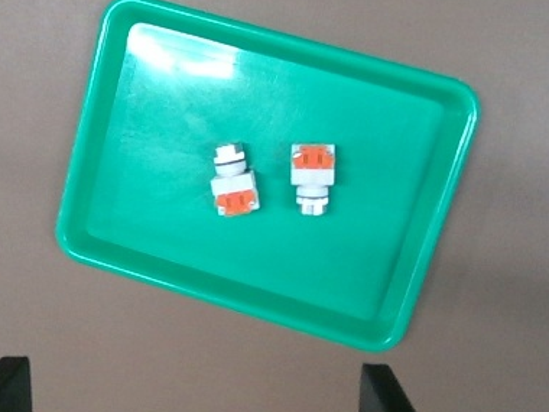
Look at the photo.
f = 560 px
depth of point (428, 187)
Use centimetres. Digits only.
50.9
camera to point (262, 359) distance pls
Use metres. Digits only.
0.559
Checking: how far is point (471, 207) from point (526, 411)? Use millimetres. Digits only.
206
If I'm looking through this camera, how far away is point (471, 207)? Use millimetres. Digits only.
520
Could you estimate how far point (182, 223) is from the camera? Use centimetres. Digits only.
53.7
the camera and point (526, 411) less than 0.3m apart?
no
